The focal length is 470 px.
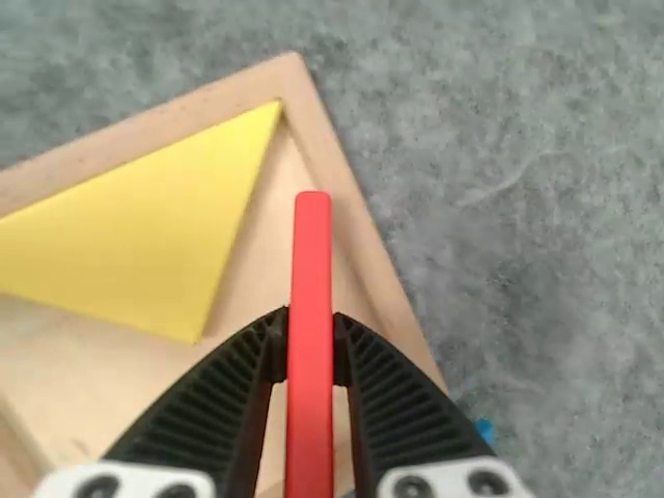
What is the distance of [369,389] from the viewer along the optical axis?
0.317ft

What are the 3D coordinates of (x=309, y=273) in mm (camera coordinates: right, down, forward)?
(-4, 7, 114)

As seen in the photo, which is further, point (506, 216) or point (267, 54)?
point (506, 216)

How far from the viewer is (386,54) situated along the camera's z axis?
138 millimetres

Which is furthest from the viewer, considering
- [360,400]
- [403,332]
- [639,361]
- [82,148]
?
[639,361]

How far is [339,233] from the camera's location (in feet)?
0.439

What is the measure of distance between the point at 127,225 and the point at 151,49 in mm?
48

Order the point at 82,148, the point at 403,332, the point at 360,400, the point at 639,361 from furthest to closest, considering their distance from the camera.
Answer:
the point at 639,361
the point at 403,332
the point at 82,148
the point at 360,400

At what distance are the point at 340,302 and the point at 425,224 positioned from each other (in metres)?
0.036

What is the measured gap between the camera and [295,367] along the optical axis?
0.351 feet

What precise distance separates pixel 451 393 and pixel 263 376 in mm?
79

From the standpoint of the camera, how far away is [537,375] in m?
0.162

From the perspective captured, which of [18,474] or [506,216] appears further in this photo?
[506,216]

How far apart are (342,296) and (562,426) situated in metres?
0.096

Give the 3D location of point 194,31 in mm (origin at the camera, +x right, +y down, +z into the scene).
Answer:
(-36, -57, 128)

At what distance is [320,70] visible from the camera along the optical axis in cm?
13.5

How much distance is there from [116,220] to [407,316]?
0.084m

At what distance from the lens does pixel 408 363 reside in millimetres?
102

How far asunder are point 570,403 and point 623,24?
12.9 cm

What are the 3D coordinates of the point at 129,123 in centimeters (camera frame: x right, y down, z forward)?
(-4.9, -3.0, 11.7)

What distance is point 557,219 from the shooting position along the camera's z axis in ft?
0.514

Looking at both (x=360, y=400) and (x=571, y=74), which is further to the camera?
(x=571, y=74)

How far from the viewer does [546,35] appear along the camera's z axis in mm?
149
